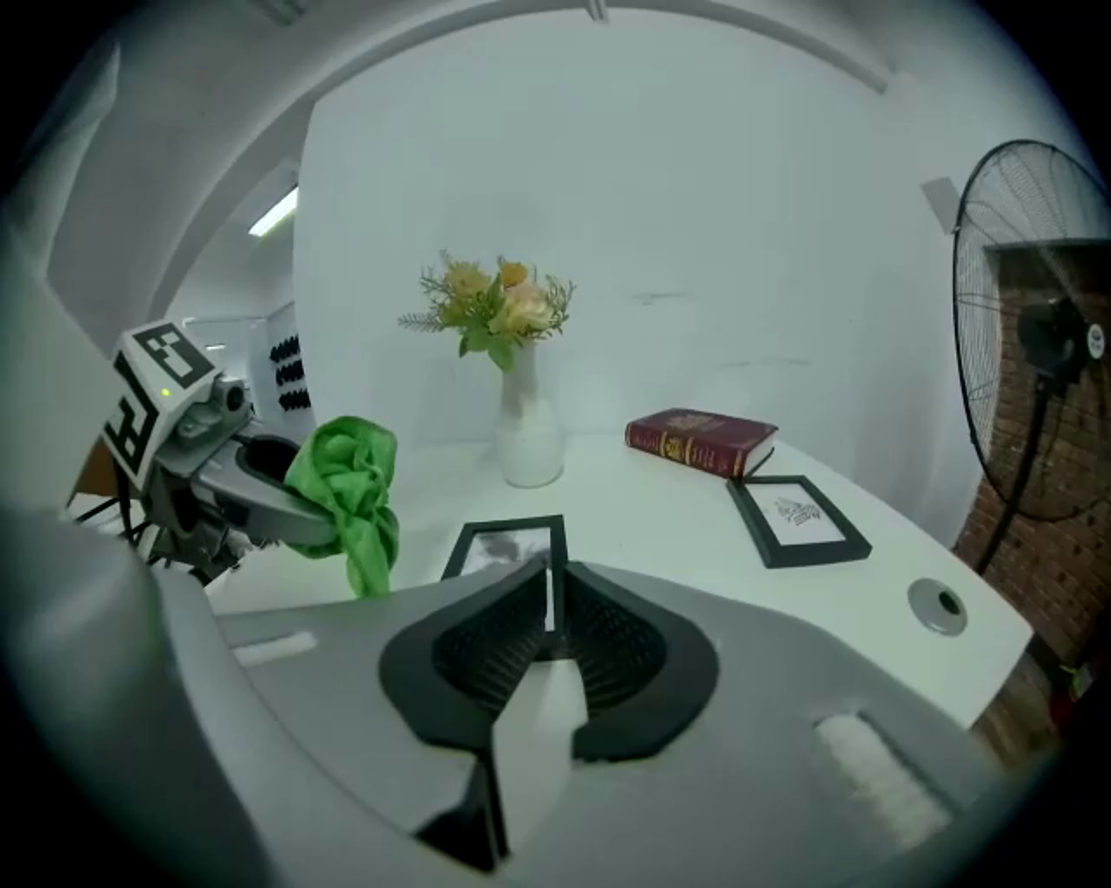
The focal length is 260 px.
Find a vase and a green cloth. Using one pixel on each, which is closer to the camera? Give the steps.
Vase: at (530, 439), depth ≈ 34.8 cm
Green cloth: at (341, 470), depth ≈ 14.5 cm
Comparison: 14.5 < 34.8
Closer to the camera: green cloth
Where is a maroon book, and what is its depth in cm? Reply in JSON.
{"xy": [712, 443], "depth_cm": 33.5}
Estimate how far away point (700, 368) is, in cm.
51.1
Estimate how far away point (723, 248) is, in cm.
43.1
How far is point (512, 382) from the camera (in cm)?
34.0
